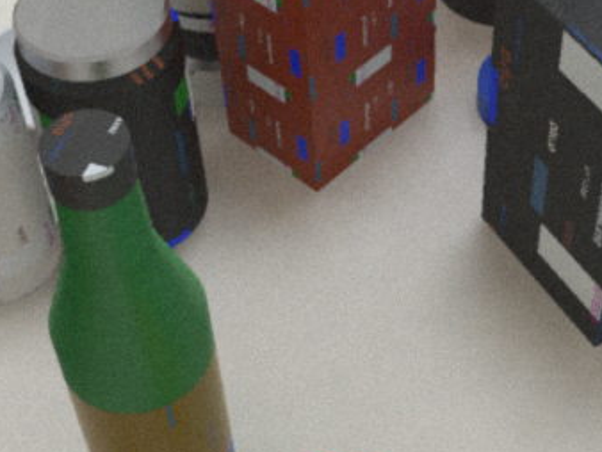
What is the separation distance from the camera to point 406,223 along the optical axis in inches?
27.95

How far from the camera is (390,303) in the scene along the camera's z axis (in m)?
0.677

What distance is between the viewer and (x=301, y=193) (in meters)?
0.728

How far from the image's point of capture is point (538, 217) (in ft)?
2.125

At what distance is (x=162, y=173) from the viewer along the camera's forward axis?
0.660 m

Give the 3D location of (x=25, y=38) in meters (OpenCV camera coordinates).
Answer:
(-0.123, -0.084, 0.606)

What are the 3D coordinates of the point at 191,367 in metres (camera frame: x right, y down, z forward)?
(-0.041, 0.053, 0.506)

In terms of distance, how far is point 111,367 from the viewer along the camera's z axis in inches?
19.25

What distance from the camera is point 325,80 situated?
673mm

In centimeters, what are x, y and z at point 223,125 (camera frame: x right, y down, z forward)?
(-4.4, -5.7, 76.4)

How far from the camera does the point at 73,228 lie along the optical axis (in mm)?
453

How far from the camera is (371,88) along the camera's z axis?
710 millimetres

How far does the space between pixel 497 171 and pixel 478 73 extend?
0.127 metres
